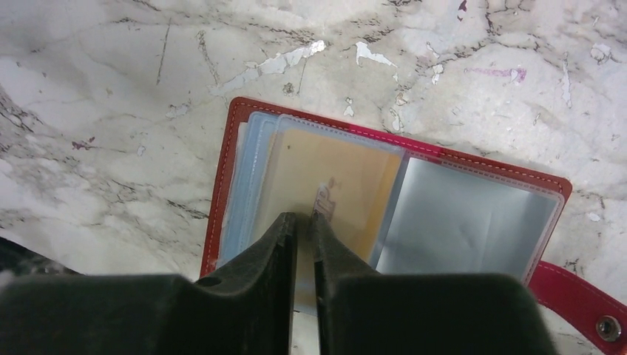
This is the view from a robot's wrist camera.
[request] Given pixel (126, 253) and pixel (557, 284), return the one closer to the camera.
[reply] pixel (557, 284)
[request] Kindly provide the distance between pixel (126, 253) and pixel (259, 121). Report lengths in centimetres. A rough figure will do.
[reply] 11 cm
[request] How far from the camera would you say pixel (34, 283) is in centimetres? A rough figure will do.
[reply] 3 cm
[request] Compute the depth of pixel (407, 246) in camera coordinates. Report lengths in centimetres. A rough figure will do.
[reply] 16 cm
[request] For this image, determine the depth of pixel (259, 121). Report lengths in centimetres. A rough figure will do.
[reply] 15 cm
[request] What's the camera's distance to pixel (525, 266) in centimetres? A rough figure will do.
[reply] 15 cm
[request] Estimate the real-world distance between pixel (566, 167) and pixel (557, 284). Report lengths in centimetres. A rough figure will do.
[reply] 5 cm
